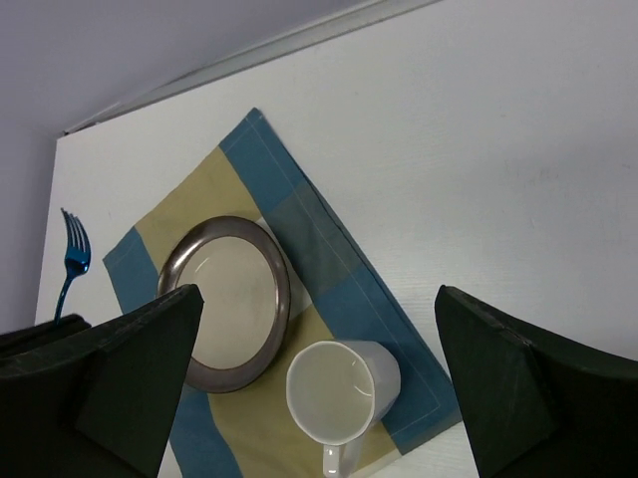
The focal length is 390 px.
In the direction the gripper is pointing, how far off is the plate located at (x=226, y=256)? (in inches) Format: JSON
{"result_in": 9.6}
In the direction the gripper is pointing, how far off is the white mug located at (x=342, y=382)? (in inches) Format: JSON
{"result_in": 2.7}
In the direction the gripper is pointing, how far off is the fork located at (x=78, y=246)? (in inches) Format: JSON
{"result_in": 4.3}
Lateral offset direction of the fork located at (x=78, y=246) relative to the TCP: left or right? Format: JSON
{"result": "left"}
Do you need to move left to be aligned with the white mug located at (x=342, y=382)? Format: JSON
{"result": false}
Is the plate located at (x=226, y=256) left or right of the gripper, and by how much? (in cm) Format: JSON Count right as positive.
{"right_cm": -12.0}
